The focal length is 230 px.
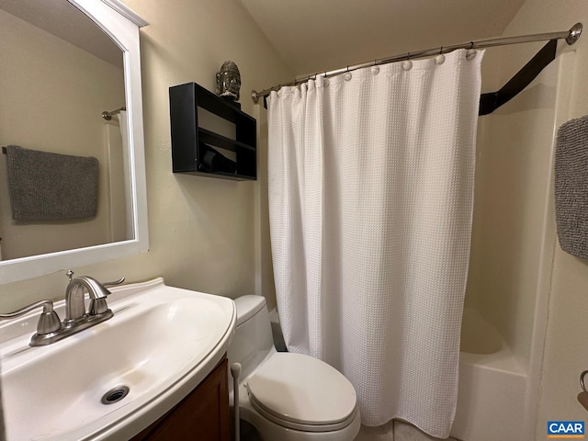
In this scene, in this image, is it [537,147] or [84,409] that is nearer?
[84,409]

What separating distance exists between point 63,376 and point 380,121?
1.41m

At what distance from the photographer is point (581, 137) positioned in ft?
2.63

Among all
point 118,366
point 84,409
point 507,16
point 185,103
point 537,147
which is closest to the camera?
point 84,409

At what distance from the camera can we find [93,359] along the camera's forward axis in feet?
2.01

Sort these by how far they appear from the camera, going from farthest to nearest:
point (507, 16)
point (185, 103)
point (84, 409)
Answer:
point (507, 16)
point (185, 103)
point (84, 409)

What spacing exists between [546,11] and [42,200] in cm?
223

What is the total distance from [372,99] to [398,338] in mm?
1228

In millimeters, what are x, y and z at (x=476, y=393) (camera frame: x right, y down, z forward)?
(911, 865, 1150)

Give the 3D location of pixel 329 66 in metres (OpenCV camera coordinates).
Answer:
(0.31, -1.33, 2.00)

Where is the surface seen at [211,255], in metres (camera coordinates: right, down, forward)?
(-0.44, 0.19, 1.23)

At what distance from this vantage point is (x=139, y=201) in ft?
2.87

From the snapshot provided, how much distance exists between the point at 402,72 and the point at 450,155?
0.46m

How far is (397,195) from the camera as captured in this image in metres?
1.15

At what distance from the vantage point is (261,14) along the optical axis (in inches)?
56.2

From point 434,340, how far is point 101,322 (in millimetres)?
1327

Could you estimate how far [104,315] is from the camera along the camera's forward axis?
68cm

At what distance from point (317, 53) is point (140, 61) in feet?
4.64

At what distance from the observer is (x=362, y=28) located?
1.53 metres

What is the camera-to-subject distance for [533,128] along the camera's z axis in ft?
3.90

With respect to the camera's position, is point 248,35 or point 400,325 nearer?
point 400,325

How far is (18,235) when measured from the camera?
603 mm

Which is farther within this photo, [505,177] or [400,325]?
[505,177]
